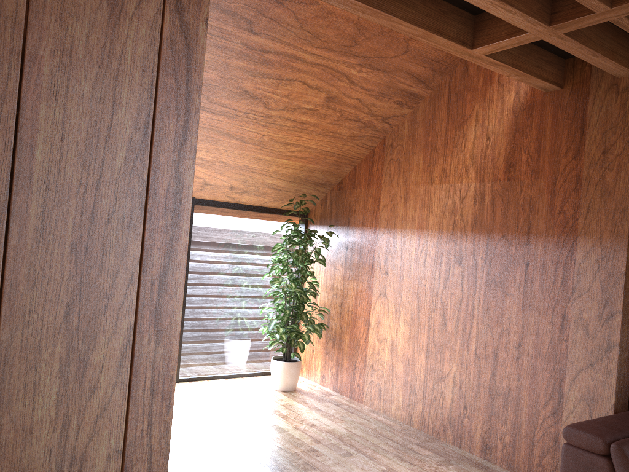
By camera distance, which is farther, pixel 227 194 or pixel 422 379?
pixel 227 194

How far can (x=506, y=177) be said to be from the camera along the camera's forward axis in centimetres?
346

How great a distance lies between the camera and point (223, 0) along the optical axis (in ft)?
9.66

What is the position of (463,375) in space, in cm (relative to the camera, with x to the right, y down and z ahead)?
(93, 90, 361)

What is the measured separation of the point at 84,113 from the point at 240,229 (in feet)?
11.9

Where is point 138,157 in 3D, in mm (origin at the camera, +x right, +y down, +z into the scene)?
(-456, -201, 1344)

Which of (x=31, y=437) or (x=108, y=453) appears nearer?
(x=31, y=437)

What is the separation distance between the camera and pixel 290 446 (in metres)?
3.37

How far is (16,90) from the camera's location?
3.88 ft

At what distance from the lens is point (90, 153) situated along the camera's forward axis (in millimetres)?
1278

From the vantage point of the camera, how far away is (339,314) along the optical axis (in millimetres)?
4738

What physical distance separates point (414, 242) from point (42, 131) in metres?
3.15

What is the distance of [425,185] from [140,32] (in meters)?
2.95

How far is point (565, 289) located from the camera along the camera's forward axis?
3.08m

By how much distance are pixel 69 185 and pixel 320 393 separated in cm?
370

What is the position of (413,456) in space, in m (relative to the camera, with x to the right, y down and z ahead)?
(0.56, 1.35, 3.38)

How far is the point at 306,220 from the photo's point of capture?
524 centimetres

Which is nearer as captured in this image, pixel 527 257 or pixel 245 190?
pixel 527 257

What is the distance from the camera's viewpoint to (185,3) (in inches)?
54.9

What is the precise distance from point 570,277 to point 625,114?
3.02ft

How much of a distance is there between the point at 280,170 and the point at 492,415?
2452mm

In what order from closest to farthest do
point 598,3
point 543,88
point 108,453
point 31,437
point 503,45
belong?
point 31,437, point 108,453, point 598,3, point 503,45, point 543,88

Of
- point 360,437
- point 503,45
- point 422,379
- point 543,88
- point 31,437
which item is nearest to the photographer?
point 31,437
